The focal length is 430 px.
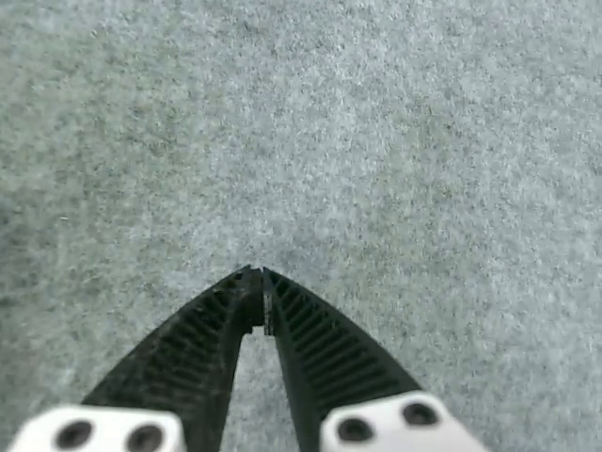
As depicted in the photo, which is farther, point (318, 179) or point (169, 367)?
point (318, 179)

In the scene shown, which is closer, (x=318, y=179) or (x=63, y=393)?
(x=63, y=393)

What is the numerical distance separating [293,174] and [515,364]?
0.426 feet

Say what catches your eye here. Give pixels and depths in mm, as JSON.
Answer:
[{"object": "grey desk", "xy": [395, 131], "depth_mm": 197}]

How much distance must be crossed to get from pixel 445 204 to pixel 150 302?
0.135 meters

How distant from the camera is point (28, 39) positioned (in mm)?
174

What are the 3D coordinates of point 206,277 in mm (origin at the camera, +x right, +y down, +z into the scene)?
(-35, 23, 168)

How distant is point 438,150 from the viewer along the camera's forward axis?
0.662 feet

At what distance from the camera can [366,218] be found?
0.611ft

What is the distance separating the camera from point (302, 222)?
0.180 metres

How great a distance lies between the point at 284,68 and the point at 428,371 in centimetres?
14.5

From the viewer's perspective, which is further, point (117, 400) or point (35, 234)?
point (35, 234)

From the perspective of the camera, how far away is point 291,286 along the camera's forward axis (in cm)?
12.1

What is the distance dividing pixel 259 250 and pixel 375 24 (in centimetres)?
12.3

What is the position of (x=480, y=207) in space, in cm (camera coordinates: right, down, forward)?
(8.7, -0.6, 20.2)

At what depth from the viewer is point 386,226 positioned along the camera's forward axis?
0.617ft

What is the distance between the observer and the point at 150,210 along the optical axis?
17.0cm

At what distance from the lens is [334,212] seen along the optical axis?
184 millimetres
